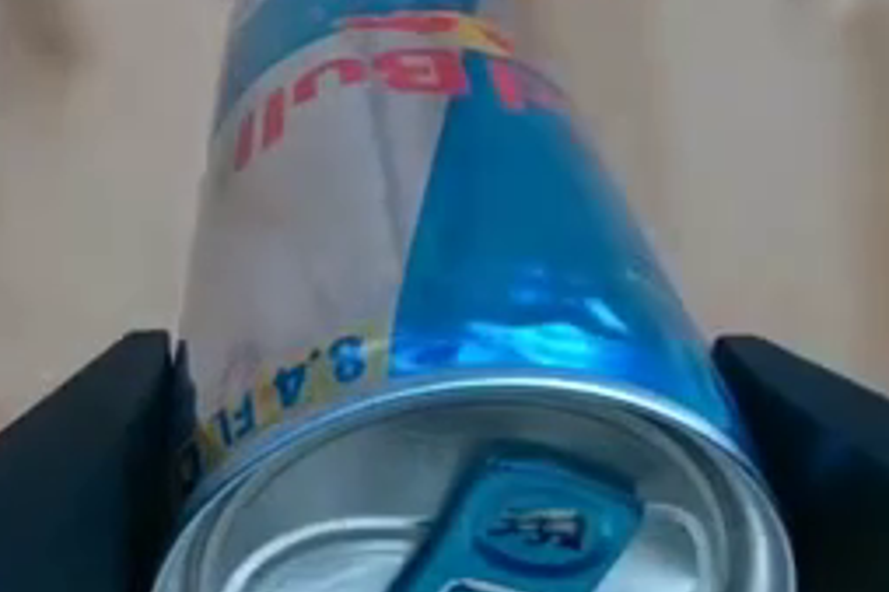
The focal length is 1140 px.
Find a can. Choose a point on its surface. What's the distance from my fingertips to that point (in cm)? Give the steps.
Where the fingertips would meet: at (475, 383), depth ≈ 10.9 cm
Can: at (474, 590), depth ≈ 8.1 cm
Forward = object depth - fingertip depth = 8.1 - 10.9 = -2.8 cm
Right of the fingertips ≈ -0.3 cm
Down from the fingertips ≈ 1.0 cm
Total distance = sqrt(forward^2 + right^2 + down^2) = sqrt((-2.8)^2 + (-0.3)^2 + 1.0^2) = 3.0 cm
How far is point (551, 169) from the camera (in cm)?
9.7
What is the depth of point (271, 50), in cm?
12.4
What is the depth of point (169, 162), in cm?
28.7
